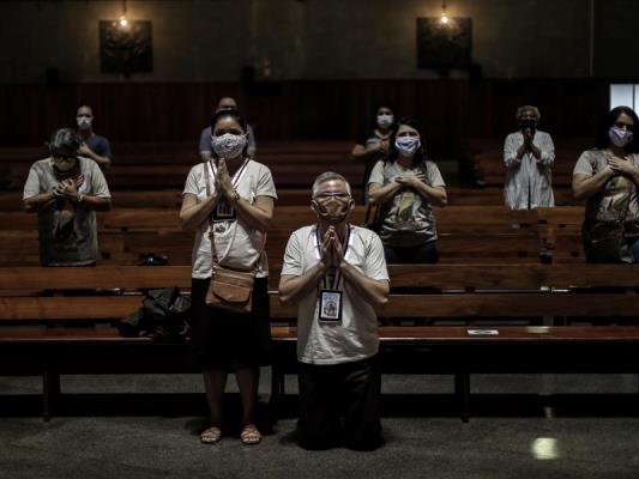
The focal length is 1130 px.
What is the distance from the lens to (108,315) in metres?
6.57

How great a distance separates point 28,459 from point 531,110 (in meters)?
5.00

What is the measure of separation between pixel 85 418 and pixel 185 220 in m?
1.38

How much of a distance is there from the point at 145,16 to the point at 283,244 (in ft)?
34.2

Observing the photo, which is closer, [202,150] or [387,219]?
[387,219]

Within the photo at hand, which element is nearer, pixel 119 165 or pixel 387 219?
pixel 387 219

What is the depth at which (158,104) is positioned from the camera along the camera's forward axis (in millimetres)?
17848

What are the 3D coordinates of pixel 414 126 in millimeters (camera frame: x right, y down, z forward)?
(564, -675, 6710)

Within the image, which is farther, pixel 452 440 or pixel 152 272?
pixel 152 272

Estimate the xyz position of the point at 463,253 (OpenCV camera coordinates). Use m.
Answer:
(1.06, 0.10, 8.33)

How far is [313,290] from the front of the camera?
5.47 m

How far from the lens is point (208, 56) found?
58.8 ft

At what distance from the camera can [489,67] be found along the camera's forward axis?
17.8 meters

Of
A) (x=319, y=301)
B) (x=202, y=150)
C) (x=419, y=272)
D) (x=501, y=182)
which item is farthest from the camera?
(x=501, y=182)

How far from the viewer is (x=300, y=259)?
5.54 metres

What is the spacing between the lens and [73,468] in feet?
17.3

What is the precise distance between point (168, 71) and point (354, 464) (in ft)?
44.2

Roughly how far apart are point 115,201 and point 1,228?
1.52 metres

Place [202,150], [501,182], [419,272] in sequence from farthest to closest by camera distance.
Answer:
[501,182] > [202,150] > [419,272]

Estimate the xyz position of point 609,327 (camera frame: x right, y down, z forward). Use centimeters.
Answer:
(162, 49, 628)

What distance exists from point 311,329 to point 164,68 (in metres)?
13.1

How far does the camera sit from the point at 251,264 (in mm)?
5544

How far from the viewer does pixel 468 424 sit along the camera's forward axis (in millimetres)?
5971
